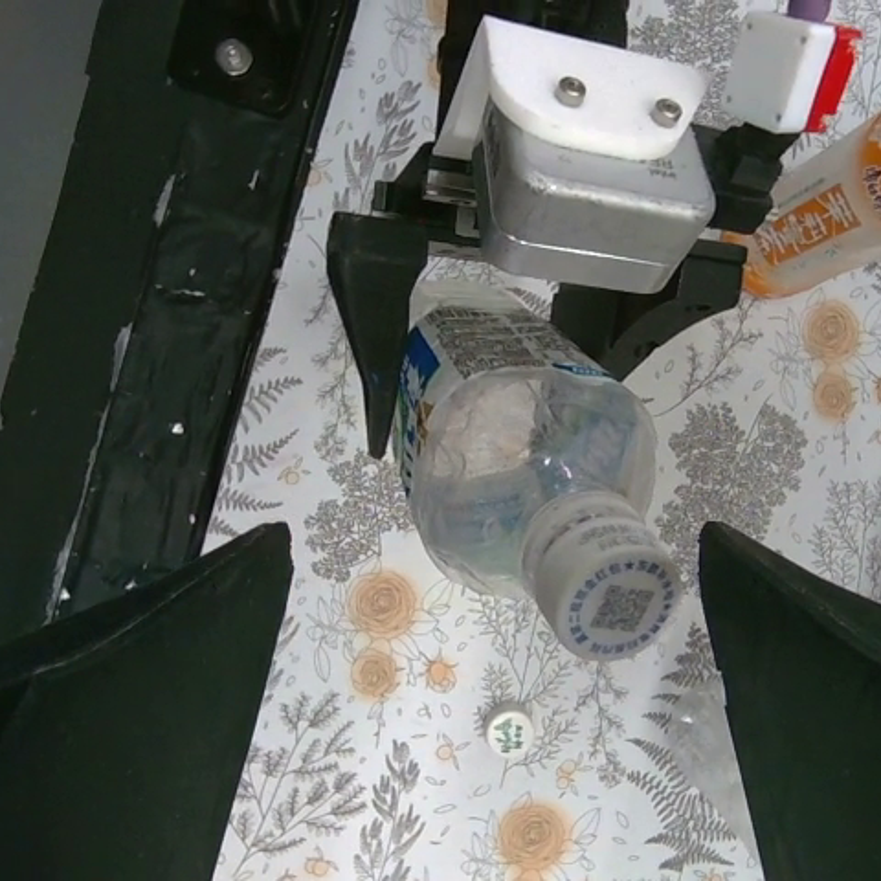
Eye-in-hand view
Ignoring horizontal offset, is the printed code down or up from the small white cap located at <507, 731> in the frame?
A: down
B: up
B
What depth direction, closer to the camera or farther from it, takes the small white cap located at <507, 731> to the printed code?
A: farther
B: closer
B
Check this for me: is the small white cap located at <507, 731> wider than 0.01 metres?
A: No
B: Yes
B
